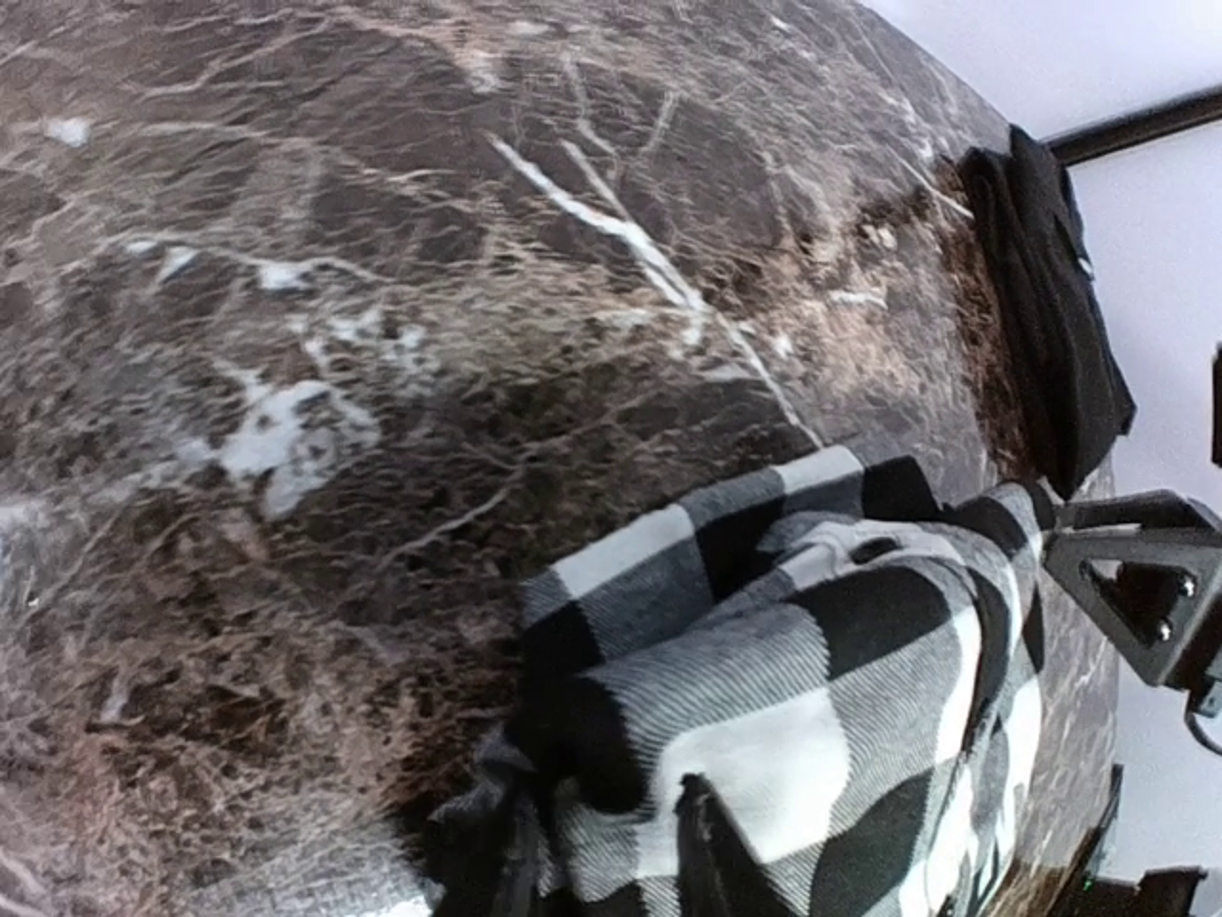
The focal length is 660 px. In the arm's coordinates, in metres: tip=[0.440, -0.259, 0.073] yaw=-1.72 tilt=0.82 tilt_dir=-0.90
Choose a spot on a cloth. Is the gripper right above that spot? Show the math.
Cloth: pixel (778, 715)
Going straight down, the gripper lands at: (610, 808)
Offset right in the image ≈ 0.026 m
Offset up in the image ≈ 0.013 m
Image right, in the arm's axes = (cos(yaw), sin(yaw)) = (cos(-1.72), sin(-1.72)) = (-0.149, -0.989)
Image up, in the arm's axes = (-sin(yaw), cos(yaw)) = (0.989, -0.149)
Move = offset right * image right + offset up * image up = 0.026 * (-0.149, -0.989) + 0.013 * (0.989, -0.149) = (0.009, -0.028) m
New position = tip + move = (0.440, -0.259) + (0.009, -0.028) = (0.449, -0.287) m
Distance to move = sqrt(0.009^2 + (-0.028)^2) = 0.029 m
Lined up (within 0.02 m)? 0.029 >= 0.02, so no
